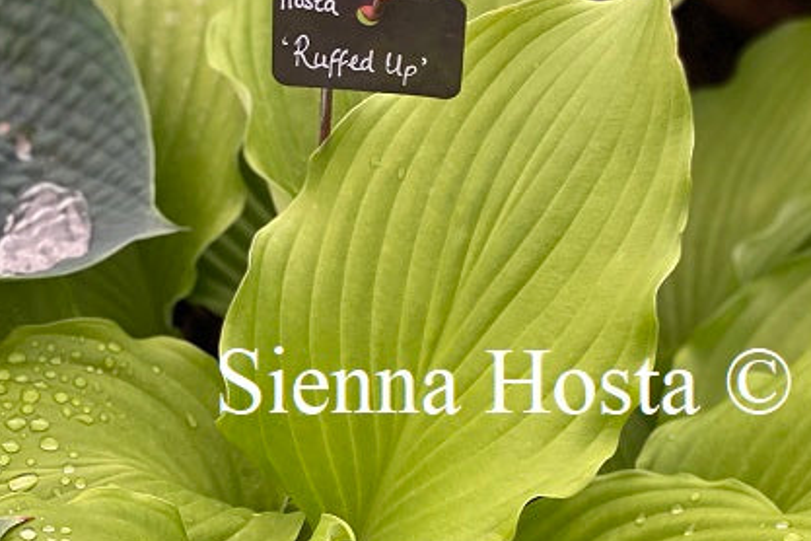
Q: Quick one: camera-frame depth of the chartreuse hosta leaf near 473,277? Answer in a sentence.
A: The range from the camera to the chartreuse hosta leaf near 473,277 is 80.3 centimeters.
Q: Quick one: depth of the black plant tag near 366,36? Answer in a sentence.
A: The range from the camera to the black plant tag near 366,36 is 79.5 centimeters.
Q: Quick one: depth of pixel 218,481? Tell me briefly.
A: The range from the camera to pixel 218,481 is 85.3 centimeters.
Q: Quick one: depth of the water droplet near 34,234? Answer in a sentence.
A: The range from the camera to the water droplet near 34,234 is 86.5 centimeters.
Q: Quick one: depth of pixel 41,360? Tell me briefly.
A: The range from the camera to pixel 41,360 is 84.1 centimeters.
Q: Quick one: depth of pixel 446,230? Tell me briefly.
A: The range from the camera to pixel 446,230 is 80.5 centimeters.
